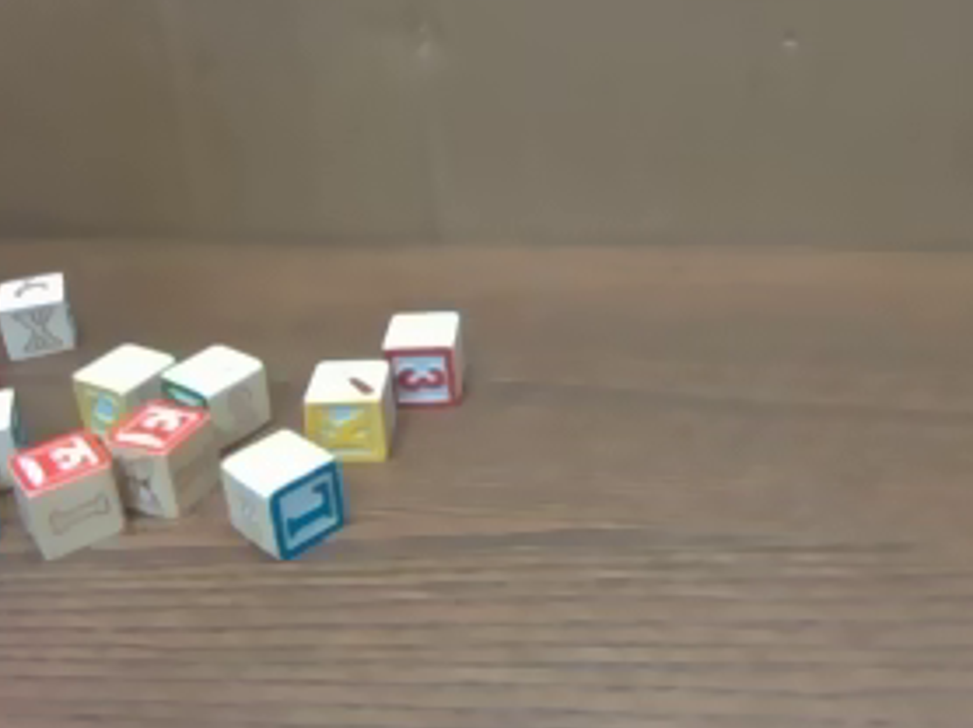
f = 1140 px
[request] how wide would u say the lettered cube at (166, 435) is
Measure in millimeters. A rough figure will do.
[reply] 35
